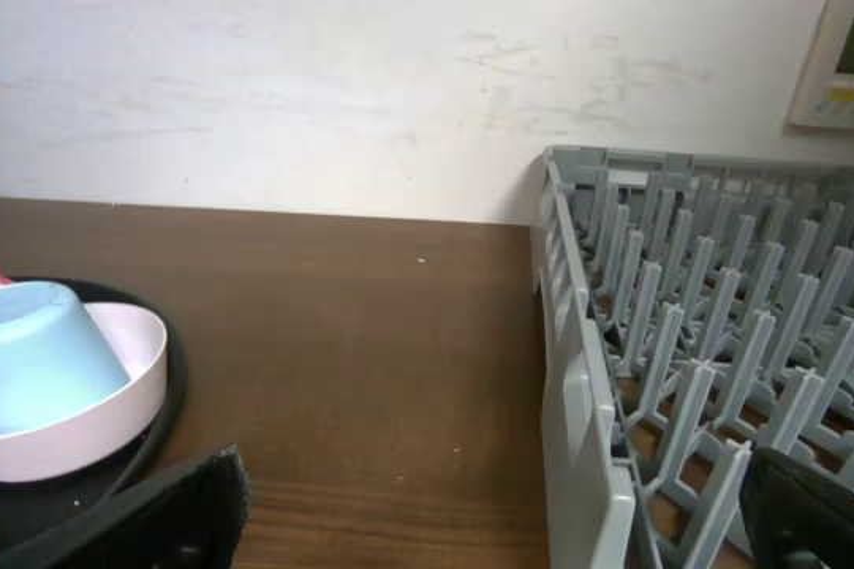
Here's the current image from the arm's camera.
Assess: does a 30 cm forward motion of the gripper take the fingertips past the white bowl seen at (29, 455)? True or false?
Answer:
True
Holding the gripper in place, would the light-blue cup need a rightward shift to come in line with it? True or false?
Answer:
True
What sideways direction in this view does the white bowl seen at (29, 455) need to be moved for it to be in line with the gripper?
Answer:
Right
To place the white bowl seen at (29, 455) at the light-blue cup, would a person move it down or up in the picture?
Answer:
Up
